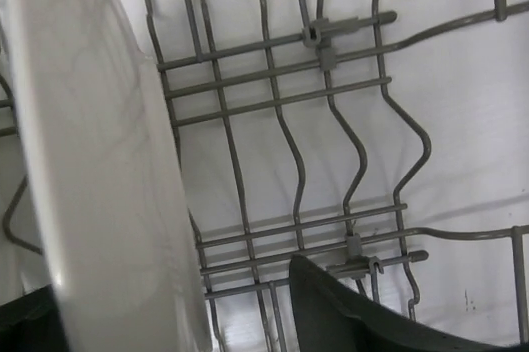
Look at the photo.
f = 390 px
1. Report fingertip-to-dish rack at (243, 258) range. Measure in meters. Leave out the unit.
0.086
